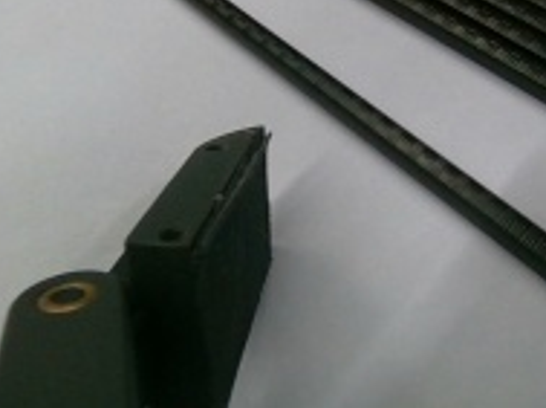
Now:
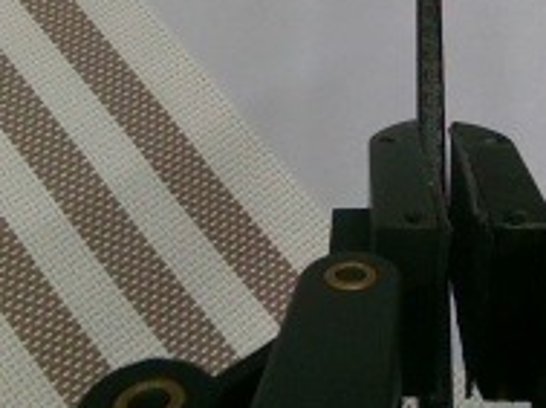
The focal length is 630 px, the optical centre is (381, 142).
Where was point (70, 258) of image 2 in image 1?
out of view
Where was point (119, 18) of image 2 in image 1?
out of view
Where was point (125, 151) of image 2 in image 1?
out of view
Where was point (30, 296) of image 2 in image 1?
out of view
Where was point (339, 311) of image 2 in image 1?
on the gripper
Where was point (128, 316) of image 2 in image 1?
out of view
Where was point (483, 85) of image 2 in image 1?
out of view
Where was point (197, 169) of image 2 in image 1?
out of view
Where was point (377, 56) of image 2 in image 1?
out of view
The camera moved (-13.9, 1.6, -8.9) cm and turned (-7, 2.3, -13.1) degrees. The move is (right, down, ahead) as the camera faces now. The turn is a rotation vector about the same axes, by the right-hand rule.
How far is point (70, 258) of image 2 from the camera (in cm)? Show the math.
In image 1: out of view, so can't triangulate
Depth ≈ 14.8 cm
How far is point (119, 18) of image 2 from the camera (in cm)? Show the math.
In image 1: out of view, so can't triangulate
Depth ≈ 17.2 cm
